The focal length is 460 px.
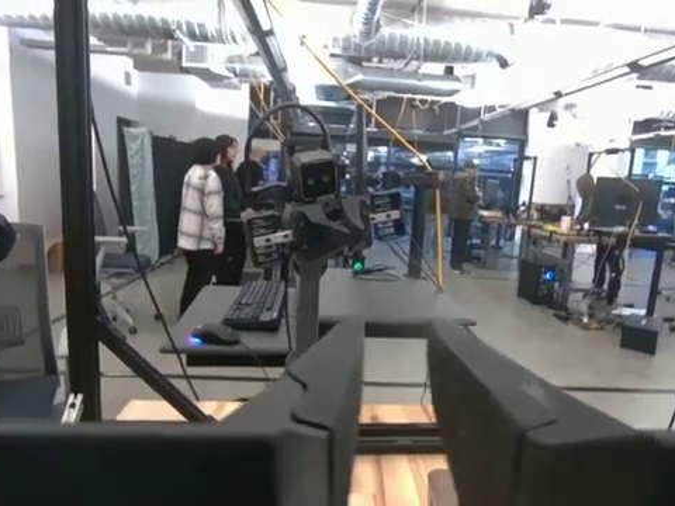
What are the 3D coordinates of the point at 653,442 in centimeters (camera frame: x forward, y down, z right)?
(3.6, 1.6, 2.6)

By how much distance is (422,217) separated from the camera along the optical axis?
5.000 ft

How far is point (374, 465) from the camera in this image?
30.18 inches

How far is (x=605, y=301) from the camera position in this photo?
4409 mm

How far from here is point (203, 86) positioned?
5.25 meters

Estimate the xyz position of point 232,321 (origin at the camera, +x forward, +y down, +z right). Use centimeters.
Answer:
(119.1, 17.7, -26.9)

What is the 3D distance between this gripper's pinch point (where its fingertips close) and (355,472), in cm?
72.3

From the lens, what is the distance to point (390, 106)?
17.798 ft

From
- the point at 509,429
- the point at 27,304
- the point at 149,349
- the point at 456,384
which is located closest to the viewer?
the point at 509,429

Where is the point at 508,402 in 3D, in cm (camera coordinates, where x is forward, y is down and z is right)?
(6.4, 2.2, 2.5)

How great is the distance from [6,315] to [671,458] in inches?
81.58

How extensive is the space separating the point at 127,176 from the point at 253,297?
365.5cm

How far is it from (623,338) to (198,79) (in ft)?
16.71

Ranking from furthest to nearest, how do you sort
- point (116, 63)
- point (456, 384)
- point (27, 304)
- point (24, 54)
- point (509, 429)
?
point (116, 63) → point (24, 54) → point (27, 304) → point (456, 384) → point (509, 429)

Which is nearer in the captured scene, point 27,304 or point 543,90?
point 27,304

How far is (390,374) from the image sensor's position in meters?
3.10

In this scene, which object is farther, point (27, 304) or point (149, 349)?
point (149, 349)

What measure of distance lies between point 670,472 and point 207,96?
5733 mm

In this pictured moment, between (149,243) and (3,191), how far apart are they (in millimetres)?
1487

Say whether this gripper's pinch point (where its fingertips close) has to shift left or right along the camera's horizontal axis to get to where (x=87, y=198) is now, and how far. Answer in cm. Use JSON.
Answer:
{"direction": "left", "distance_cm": 39.3}

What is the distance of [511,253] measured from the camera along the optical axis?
18.610 ft

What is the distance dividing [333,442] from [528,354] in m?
3.88

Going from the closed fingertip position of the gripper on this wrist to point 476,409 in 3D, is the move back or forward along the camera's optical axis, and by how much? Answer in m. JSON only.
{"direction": "back", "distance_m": 0.035}

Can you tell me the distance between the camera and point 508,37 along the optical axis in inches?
164.71

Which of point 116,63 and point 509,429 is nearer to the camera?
point 509,429

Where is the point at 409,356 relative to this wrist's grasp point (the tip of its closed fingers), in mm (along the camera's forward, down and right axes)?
(3304, 763, 535)

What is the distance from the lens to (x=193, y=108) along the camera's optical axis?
527.2cm
